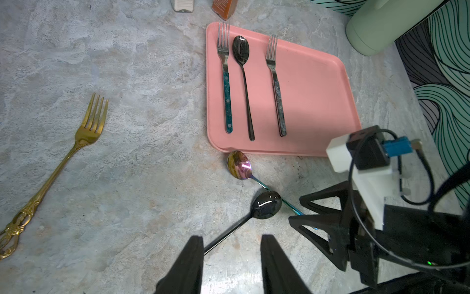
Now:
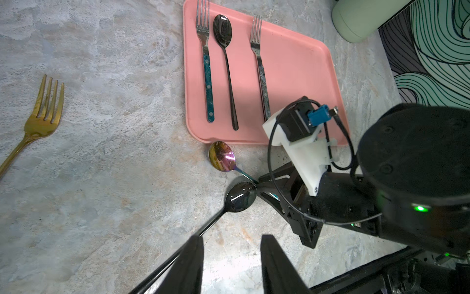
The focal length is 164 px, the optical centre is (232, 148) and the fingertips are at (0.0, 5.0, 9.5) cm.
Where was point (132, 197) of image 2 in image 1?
[158, 199]
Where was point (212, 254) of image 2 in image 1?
[229, 258]
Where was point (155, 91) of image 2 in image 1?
[180, 105]
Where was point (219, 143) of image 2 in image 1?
[237, 152]
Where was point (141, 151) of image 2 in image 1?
[167, 158]
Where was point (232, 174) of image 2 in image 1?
[248, 182]
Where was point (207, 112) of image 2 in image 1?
[226, 124]
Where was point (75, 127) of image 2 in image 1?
[113, 136]
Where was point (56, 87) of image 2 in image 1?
[102, 103]
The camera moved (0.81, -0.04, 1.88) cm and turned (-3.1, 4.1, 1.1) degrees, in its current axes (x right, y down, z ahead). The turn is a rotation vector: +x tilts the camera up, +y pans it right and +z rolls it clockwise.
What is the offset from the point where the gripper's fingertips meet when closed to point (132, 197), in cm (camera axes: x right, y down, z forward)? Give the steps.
Match in image 1: (158, 199)
Lens distortion: small
With the camera's turn undone = (158, 199) rotated by (3.1, -4.1, -1.1) degrees = (146, 193)
Shift in x = 146 − 132 = 14 px
Pixels from centre = 146 − 232 = -86 px
Depth = (focal length × move right − pixels from centre × move ahead) / shift = (164 × 0.81 − (-86) × 1.88) / 14 = (132.84 − (-161.68)) / 14 = 294.52 / 14 = 21.0 cm
Right of the camera ≈ -12.7 cm
Down from the camera ≈ 5.8 cm
From the fingertips = (right, down, depth) − fingertips = (-12.7, 5.8, 21.0) − (0.0, 5.0, 9.5) = (-12.7, 0.8, 11.5) cm
Is that point where the fingertips would close? no
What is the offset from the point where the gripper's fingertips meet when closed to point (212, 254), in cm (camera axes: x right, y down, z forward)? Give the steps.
Match in image 1: (229, 258)
Lens distortion: small
With the camera's turn undone = (229, 258) rotated by (3.1, -4.1, -1.1) degrees = (219, 246)
Shift in y = 246 − 254 = -8 px, too small to triangulate
Estimated depth ≈ 23.0 cm
Right of the camera ≈ -2.7 cm
Down from the camera ≈ 13.9 cm
From the fingertips = (right, down, depth) − fingertips = (-2.7, 13.9, 23.0) − (0.0, 5.0, 9.5) = (-2.7, 8.9, 13.5) cm
Is that point where the fingertips would close? no
